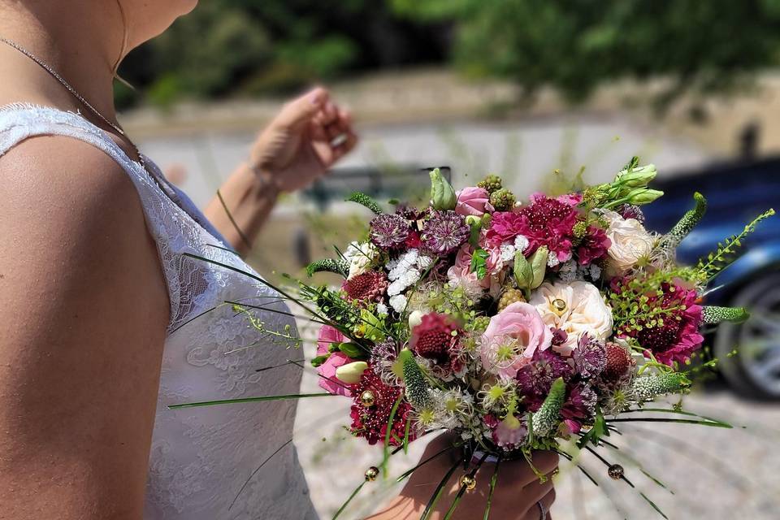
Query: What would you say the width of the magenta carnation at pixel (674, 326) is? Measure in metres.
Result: 0.062 metres
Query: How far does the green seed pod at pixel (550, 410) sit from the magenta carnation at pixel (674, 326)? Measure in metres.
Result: 0.149 metres
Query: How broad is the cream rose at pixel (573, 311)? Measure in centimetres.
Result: 6.8 centimetres
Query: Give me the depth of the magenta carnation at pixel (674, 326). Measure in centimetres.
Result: 90.8 centimetres
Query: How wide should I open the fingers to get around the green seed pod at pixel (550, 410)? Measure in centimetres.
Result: 1.5 centimetres
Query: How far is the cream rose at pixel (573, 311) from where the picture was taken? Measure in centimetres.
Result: 89.0 centimetres
